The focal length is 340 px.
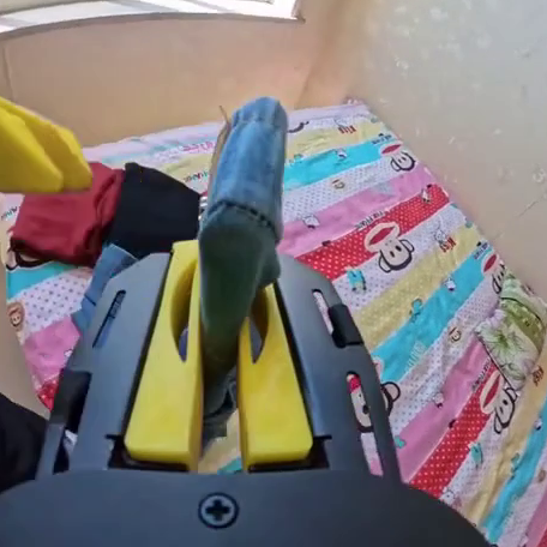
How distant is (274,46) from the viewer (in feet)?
4.762

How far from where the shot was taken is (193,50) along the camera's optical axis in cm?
123.0

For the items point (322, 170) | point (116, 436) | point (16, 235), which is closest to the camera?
point (116, 436)

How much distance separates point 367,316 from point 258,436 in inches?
35.97

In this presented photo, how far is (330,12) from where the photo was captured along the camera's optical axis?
1.449m

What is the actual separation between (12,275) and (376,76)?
5.732 feet

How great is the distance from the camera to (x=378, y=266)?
3.442 feet

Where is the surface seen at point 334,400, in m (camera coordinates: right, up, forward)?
(0.014, -0.028, 0.072)

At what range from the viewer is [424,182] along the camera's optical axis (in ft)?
4.613

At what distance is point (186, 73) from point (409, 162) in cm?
109.3

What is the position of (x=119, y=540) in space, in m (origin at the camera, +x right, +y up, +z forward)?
(-0.022, -0.042, 0.039)

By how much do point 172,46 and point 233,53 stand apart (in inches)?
12.57

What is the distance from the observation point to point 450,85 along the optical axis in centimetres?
124.5

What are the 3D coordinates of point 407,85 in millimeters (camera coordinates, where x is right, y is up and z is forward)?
(664, 860, 1397)

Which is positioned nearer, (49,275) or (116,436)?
(116,436)

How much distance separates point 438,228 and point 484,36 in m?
0.825

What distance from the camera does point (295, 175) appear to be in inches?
44.59

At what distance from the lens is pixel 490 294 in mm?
1204

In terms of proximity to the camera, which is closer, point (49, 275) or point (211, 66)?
point (49, 275)

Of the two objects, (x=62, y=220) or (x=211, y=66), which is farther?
(x=211, y=66)

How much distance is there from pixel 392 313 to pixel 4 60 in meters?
1.544

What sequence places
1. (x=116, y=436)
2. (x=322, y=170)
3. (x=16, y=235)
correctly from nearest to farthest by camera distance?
(x=116, y=436)
(x=16, y=235)
(x=322, y=170)

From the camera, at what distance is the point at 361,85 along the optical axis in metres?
1.578
